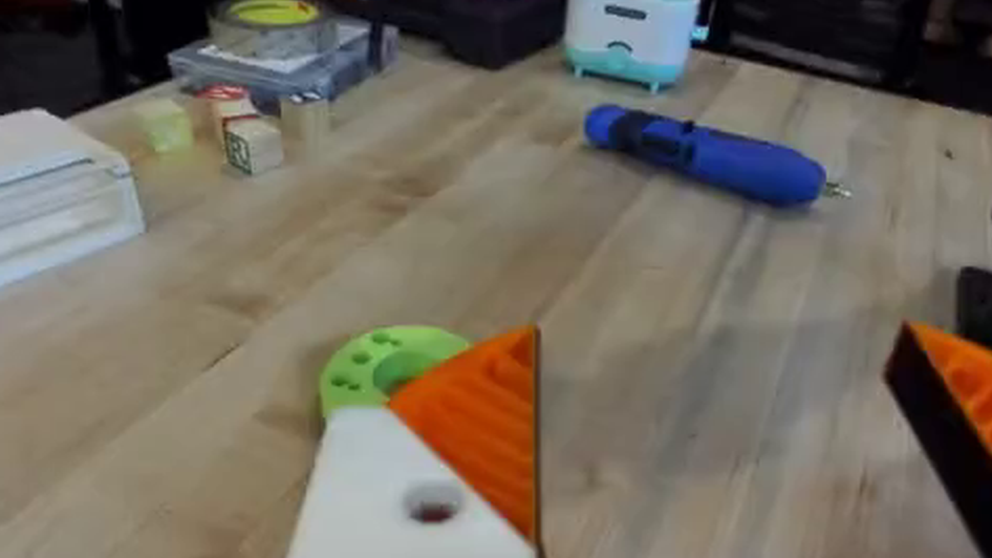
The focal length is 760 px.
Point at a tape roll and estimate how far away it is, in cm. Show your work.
Location: (263, 26)
Edge pixels: (210, 27), (334, 27)
Size in pixels = 334 − 210 = 124 px
True size ≈ 10.8 cm
Depth = focal length × true size ÷ size in pixels = 760 × 10.8 ÷ 124 = 66.2 cm
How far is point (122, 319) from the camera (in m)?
0.434
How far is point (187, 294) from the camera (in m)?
0.458
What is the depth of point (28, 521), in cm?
32.4
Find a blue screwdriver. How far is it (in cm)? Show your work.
Location: (743, 164)
Edge pixels: (585, 123), (848, 194)
Size in pixels = √((848 − 585)² + (194 − 123)²) = 272 px
True size ≈ 23.4 cm
Depth = focal length × true size ÷ size in pixels = 760 × 23.4 ÷ 272 = 65.4 cm
